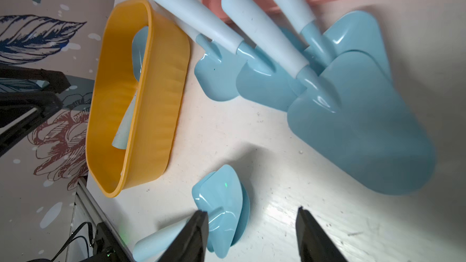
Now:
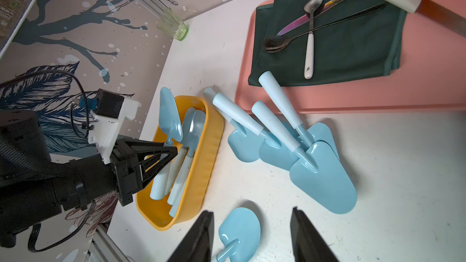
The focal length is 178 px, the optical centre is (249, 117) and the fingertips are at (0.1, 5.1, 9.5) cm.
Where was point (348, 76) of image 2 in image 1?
out of view
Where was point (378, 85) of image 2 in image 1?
out of view
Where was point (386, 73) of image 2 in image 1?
out of view
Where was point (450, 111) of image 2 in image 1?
out of view
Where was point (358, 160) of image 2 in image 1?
[433, 84]
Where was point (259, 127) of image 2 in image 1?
[236, 39]
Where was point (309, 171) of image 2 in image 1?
[324, 111]
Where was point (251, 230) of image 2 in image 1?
[235, 198]
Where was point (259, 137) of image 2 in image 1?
[238, 58]
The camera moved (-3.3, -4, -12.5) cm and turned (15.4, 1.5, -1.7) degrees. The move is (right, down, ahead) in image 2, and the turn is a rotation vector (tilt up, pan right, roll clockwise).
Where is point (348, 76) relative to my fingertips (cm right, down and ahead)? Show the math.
Match in image 1: out of view, so can't triangulate
Estimated depth: about 27.3 cm
Right of the camera: about 15.1 cm
Down from the camera: about -5.9 cm
Offset = (right, down, depth) - fingertips = (15.1, -5.9, 27.3) - (0.1, 5.1, 9.5) = (15.0, -11.0, 17.8) cm
Is that point where the fingertips would close? no
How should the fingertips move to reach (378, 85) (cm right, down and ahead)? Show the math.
Match in image 1: out of view, so can't triangulate
Estimated depth: about 25.5 cm
Right of the camera: about 18.4 cm
Down from the camera: about -4.3 cm
Offset = (right, down, depth) - fingertips = (18.4, -4.3, 25.5) - (0.1, 5.1, 9.5) = (18.3, -9.4, 16.0) cm
Is that point where the fingertips would close? no
